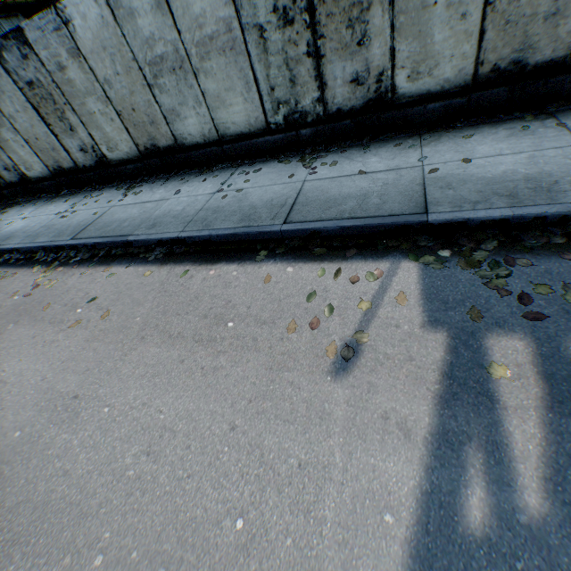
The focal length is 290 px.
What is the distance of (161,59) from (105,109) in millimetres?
2137

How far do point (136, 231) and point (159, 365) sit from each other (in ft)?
10.7

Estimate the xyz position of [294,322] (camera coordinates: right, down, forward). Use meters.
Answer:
(0.10, 0.39, 3.01)

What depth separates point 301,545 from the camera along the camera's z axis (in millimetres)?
1729

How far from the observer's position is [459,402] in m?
2.06

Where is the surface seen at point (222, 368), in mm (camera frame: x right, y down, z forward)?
(-622, 825, 2822)

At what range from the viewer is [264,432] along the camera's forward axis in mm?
2271

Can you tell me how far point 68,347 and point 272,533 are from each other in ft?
11.2

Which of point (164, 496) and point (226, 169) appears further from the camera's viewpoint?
point (226, 169)

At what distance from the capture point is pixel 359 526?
1.72 meters

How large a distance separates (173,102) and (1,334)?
5.42 metres

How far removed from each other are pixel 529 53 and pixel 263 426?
20.5 feet

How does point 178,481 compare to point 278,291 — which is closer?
point 178,481

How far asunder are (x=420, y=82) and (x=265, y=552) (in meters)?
6.39

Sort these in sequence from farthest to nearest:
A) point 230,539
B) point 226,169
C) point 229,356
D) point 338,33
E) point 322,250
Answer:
point 226,169 → point 338,33 → point 322,250 → point 229,356 → point 230,539

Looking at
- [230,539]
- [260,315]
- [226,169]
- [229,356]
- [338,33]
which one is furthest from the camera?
[226,169]

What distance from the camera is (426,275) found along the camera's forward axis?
3.01 metres

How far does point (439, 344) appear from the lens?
242 cm

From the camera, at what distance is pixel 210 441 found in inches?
91.9

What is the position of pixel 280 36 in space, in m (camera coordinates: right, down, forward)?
(-0.08, -4.28, 4.89)

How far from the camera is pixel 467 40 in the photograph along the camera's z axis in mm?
4316

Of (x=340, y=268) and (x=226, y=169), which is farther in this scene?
(x=226, y=169)

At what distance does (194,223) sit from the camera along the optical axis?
16.2 feet
